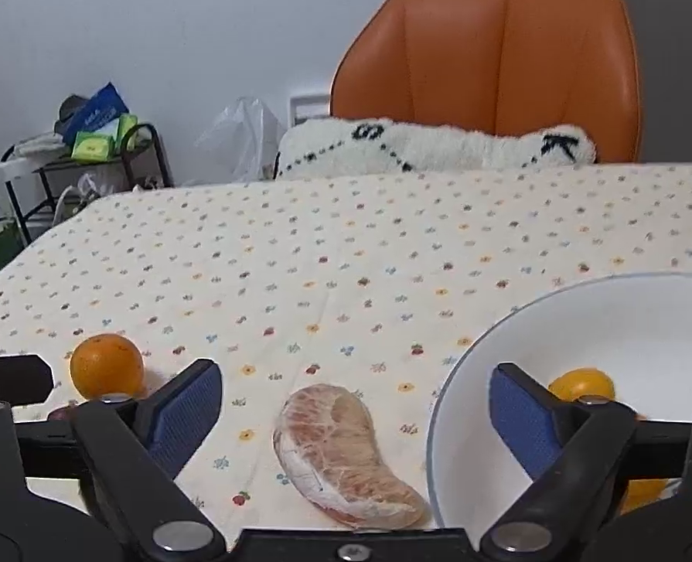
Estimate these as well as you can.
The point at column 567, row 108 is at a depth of 68 cm.
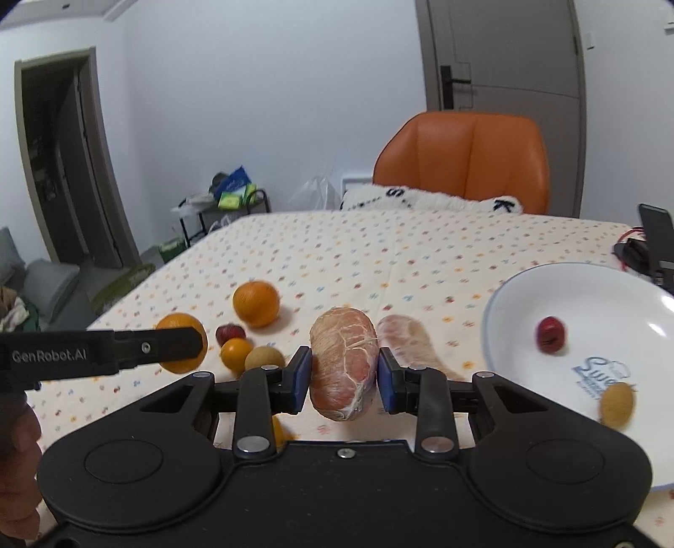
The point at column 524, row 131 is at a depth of 59 cm.
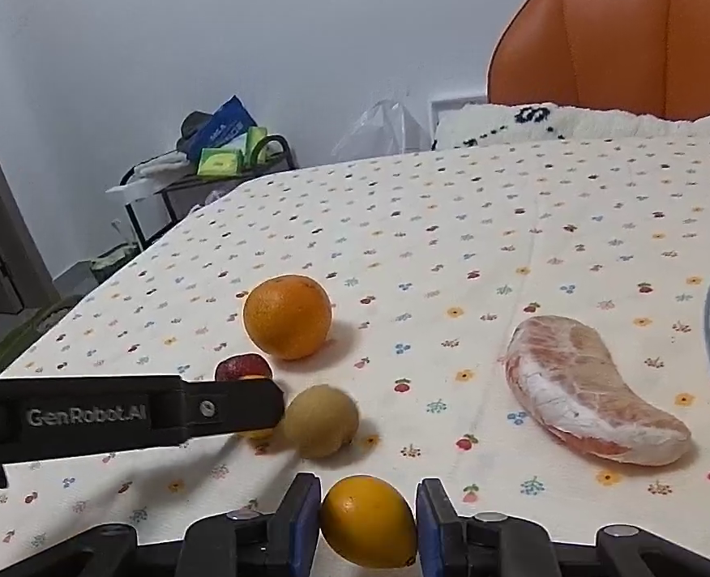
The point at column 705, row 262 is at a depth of 27 cm.
